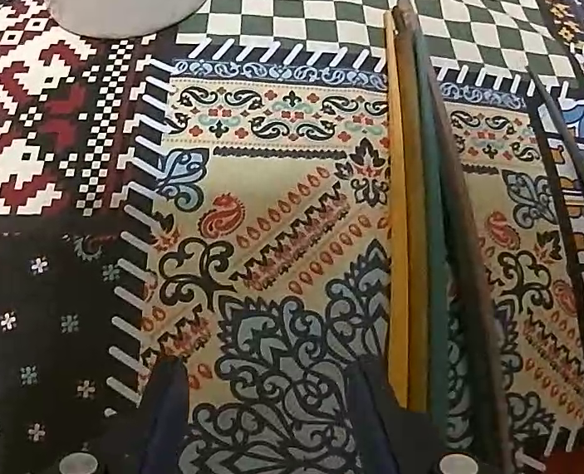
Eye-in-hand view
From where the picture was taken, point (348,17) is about 22.7 centimetres away.
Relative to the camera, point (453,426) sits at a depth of 15.8 centimetres.
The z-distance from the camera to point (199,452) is 14.4 centimetres.
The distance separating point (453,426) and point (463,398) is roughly 1.1 centimetres.
